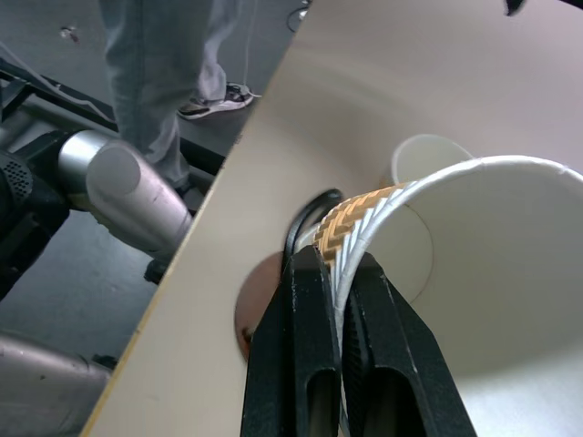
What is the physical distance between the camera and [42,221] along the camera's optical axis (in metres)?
0.35

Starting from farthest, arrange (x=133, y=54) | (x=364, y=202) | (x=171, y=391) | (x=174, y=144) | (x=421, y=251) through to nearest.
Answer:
(x=174, y=144), (x=133, y=54), (x=171, y=391), (x=421, y=251), (x=364, y=202)

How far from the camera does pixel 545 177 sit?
74mm

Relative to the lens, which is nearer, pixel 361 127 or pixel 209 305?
pixel 209 305

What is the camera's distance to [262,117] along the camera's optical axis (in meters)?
0.32

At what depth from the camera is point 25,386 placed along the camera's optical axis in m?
0.35

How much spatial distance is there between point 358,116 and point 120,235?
33.5cm

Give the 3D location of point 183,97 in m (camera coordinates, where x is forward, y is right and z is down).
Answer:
(0.881, -0.254, -0.295)

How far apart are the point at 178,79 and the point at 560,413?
2.861 feet

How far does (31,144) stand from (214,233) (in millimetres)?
254

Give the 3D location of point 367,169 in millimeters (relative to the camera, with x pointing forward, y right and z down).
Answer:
(313, 70, -42)

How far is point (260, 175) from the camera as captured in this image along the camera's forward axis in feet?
0.97

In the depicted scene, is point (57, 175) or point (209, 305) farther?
point (57, 175)

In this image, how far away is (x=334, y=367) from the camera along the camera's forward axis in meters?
0.06

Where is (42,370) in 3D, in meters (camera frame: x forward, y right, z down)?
(0.365, -0.251, 0.158)

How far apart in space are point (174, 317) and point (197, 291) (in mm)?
22

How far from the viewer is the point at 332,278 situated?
0.07 meters

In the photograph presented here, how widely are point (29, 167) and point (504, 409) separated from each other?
40.2 centimetres

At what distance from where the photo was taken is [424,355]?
0.200ft

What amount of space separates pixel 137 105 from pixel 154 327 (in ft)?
2.39

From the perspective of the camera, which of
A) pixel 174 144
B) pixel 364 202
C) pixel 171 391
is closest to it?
pixel 364 202

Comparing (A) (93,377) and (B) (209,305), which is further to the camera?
(A) (93,377)

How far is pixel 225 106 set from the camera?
4.263 ft
